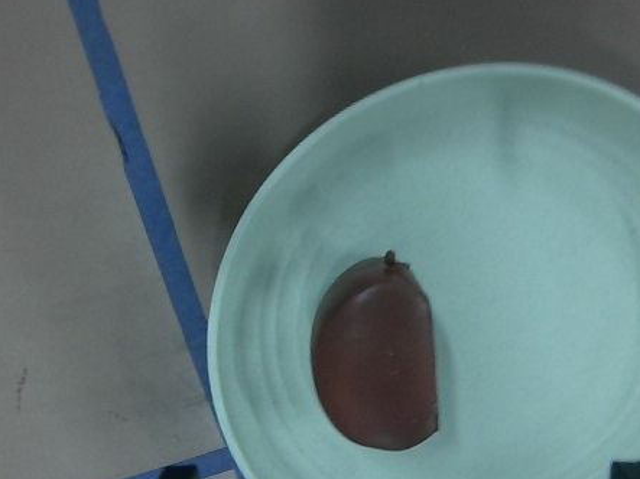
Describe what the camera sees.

A pale green, round dish sits on a grey surface marked with blue tape. In the dish is a smooth, dark reddish-brown object with a rounded left side, a straighter right side and a small stem-like nub at the top. Small dark shapes show at the bottom edge of the picture.

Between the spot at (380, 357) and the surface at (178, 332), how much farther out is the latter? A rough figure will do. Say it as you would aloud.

Four centimetres

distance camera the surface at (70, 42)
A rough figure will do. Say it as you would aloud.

Twenty-three centimetres

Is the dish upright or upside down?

Upright

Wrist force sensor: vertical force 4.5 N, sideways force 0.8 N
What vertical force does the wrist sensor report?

4.5 N

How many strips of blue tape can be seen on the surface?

Two strips of blue tape can be seen.

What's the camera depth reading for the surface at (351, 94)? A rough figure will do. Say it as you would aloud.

Twenty-four centimetres

